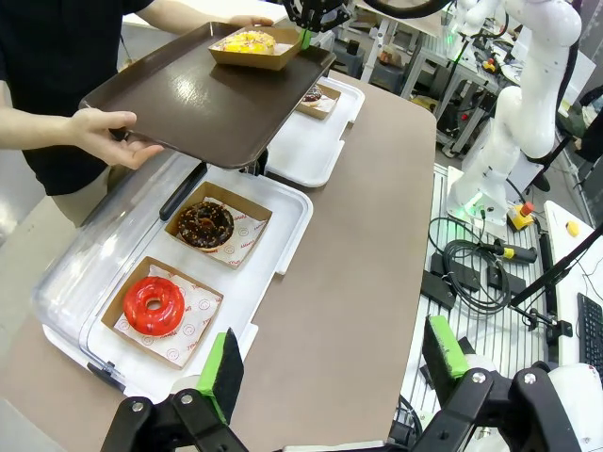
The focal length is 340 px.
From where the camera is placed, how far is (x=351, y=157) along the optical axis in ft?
2.575

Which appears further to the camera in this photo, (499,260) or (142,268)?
(499,260)

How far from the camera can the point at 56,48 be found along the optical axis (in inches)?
16.00

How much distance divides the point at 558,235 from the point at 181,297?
43.71 inches

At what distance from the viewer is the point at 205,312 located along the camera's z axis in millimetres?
492

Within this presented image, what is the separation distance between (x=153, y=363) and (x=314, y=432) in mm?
249

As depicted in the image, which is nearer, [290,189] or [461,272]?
[290,189]

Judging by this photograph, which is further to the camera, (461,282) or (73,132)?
(461,282)

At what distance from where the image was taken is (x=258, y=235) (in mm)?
588

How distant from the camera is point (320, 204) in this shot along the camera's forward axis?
679mm

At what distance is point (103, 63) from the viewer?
523 mm

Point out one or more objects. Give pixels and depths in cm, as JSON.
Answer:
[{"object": "serving tray", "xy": [199, 99], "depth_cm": 47.4}]

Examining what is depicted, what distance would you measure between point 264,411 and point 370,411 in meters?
0.162

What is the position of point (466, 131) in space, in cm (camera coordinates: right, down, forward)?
(128.8, -76.5, 236.3)

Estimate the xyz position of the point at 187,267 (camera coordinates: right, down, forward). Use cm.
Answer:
(-18.2, 6.1, 52.8)

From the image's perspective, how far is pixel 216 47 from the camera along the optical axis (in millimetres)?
515

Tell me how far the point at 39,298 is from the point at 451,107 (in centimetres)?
307.0

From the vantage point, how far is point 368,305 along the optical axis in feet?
1.871
